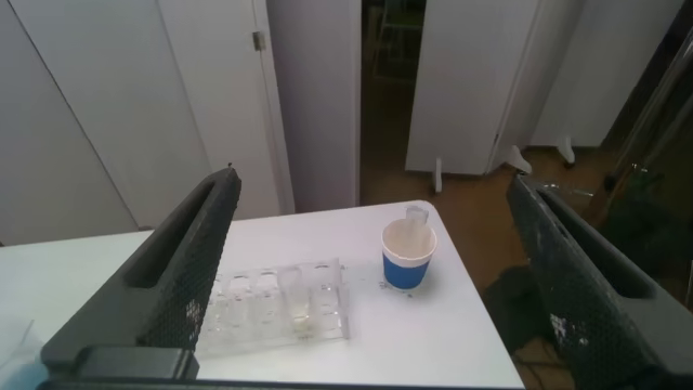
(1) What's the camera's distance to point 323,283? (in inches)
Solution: About 17.9 inches.
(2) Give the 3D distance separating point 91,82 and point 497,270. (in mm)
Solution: Straight line: 1590 millimetres.
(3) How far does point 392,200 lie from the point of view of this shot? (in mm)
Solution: Roughly 1684 millimetres.
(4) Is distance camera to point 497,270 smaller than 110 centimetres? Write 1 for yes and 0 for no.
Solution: 0
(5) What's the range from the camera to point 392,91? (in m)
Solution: It's roughly 2.480 metres from the lens.
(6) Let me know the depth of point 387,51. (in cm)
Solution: I'd say 292.9 centimetres.
